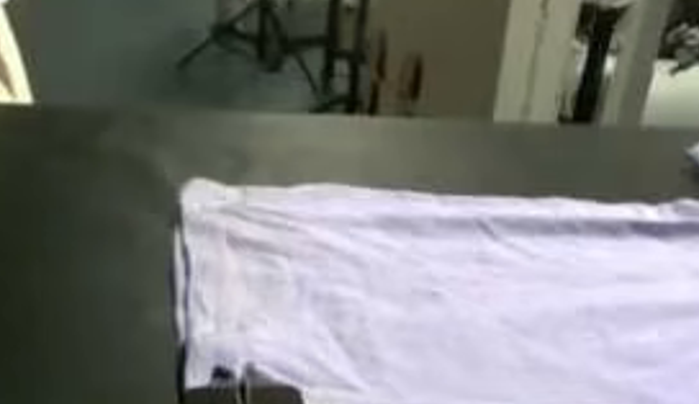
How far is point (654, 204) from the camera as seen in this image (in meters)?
0.521

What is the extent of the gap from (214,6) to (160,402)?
4.120m

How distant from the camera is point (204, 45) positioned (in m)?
3.437

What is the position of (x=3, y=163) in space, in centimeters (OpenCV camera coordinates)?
(-20.0, -2.2, 46.3)

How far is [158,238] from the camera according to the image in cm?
41.0

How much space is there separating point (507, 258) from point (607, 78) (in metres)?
2.262

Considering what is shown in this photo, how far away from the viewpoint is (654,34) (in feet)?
5.219

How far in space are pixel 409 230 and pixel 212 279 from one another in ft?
0.391

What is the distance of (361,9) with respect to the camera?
2267 millimetres

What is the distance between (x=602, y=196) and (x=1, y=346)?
1.163ft

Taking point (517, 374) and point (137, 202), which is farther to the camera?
point (137, 202)

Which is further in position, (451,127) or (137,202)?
(451,127)

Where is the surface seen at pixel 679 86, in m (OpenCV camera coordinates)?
(1.056, -0.378, 2.961)

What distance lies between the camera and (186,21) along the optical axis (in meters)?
3.914

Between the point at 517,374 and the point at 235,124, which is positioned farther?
the point at 235,124

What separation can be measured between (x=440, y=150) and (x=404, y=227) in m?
0.123

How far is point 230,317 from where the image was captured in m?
0.352

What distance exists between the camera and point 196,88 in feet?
10.037

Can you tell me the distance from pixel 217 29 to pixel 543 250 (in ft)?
11.209

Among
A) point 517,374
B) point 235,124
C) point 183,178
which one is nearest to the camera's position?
point 517,374

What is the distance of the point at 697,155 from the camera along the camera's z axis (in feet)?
1.943

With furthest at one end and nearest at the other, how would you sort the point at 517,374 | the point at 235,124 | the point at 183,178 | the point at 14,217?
the point at 235,124 → the point at 183,178 → the point at 14,217 → the point at 517,374

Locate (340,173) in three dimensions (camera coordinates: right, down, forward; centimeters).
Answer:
(-0.7, -1.7, 50.9)
